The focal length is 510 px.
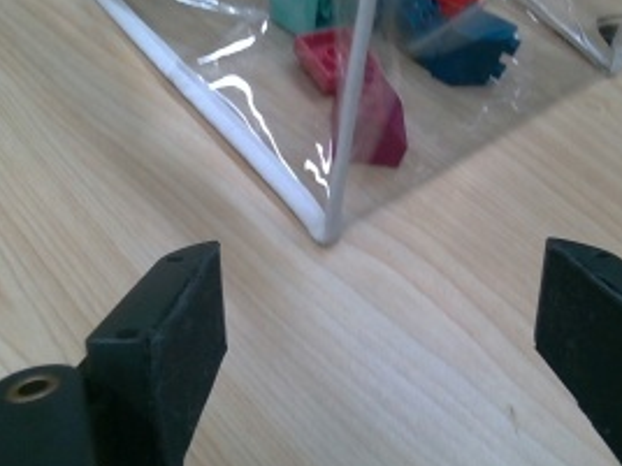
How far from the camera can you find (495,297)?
8.09 inches

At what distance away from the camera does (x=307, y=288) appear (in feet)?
0.634

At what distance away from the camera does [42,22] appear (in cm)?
24.7

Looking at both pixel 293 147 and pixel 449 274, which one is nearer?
pixel 449 274

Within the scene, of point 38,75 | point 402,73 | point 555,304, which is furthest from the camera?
point 402,73

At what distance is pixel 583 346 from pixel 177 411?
0.065m

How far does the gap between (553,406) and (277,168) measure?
144 millimetres

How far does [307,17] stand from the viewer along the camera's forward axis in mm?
261

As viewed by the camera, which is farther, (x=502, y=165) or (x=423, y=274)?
(x=502, y=165)

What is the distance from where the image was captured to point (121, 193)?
0.202m

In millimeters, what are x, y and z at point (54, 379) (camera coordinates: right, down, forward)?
(-32, 18, 65)

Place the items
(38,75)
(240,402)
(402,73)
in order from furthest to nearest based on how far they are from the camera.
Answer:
(402,73) → (38,75) → (240,402)

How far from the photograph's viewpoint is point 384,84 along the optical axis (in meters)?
0.226

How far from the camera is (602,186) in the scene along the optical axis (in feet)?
0.831

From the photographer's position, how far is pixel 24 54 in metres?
0.233

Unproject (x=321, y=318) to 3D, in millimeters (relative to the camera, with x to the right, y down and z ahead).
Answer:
(4, 32, 188)

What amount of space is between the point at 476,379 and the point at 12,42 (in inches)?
9.74

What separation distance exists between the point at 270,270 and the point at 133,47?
136 millimetres

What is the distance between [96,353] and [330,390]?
12.0 centimetres

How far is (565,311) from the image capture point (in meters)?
0.086

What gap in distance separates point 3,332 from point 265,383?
0.085 metres

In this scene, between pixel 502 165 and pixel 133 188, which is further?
pixel 502 165

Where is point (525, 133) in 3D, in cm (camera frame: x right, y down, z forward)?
(11.6, -5.4, 26.5)
